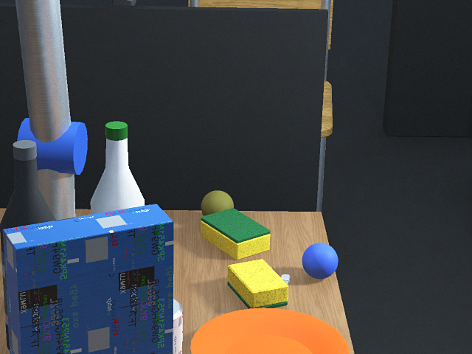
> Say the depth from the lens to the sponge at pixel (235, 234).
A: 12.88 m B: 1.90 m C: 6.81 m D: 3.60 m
B
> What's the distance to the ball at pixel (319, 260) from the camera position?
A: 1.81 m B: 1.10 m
A
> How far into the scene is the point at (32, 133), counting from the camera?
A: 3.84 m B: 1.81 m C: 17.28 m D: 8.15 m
B
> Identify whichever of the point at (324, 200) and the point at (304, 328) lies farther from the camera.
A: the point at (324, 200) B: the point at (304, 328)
A
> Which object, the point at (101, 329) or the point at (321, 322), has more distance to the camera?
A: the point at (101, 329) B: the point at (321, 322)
B
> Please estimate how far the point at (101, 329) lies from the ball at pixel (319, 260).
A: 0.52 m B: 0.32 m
A
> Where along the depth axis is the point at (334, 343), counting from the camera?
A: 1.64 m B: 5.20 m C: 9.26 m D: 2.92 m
A
